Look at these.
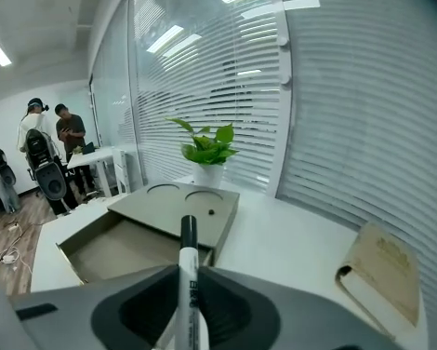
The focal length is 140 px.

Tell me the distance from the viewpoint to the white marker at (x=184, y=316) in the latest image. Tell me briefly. Depth: 0.070m.
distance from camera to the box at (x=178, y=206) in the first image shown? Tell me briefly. Close to 0.262m.
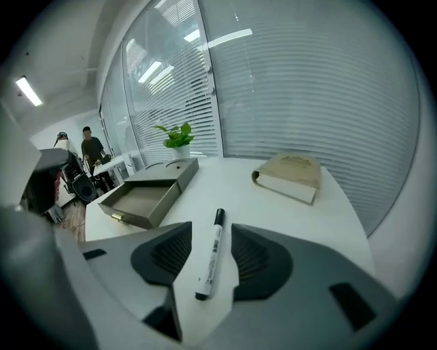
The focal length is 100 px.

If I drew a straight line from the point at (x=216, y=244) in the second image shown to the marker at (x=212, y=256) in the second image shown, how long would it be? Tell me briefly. 0.019m
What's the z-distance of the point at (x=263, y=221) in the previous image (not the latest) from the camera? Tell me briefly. Somewhere near 0.313m.
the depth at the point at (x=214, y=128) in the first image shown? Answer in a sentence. The depth is 0.544m.
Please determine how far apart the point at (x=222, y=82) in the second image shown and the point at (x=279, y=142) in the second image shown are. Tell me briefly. Roughly 0.365m.
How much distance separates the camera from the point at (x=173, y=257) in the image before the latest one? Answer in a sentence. The depth is 0.188m.
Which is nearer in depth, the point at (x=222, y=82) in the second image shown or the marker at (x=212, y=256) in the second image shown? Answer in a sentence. The marker at (x=212, y=256) in the second image shown is closer.
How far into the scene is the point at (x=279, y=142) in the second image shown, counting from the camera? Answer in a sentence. It's 0.374m away.
